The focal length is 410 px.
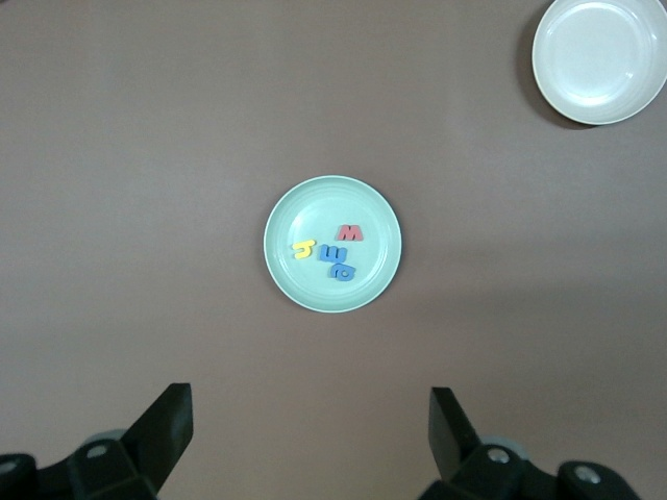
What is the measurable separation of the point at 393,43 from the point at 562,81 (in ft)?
0.83

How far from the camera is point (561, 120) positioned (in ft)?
1.97

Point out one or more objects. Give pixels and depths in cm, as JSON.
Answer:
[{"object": "beige plate", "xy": [600, 64], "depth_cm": 58.2}, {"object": "green plate", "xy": [301, 286], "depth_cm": 60.8}]

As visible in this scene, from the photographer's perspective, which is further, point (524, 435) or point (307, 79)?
point (524, 435)

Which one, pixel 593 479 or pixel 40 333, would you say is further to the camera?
pixel 40 333

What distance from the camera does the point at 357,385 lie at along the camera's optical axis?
633mm

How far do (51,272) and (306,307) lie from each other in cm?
39.7

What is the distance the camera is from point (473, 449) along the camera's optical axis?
0.11m

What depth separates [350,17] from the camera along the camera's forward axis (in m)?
0.58

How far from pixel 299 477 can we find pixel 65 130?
0.65 meters

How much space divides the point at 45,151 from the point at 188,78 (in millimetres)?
242

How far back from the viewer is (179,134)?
0.60m

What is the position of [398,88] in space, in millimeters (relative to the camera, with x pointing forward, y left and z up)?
(593, -91, 245)

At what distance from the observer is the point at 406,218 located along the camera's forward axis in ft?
2.00

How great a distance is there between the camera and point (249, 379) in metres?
0.63

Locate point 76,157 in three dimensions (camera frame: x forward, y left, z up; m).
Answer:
(0.601, 0.391, 0.145)

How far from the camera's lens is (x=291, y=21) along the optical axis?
0.58 meters

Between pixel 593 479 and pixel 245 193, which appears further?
pixel 245 193
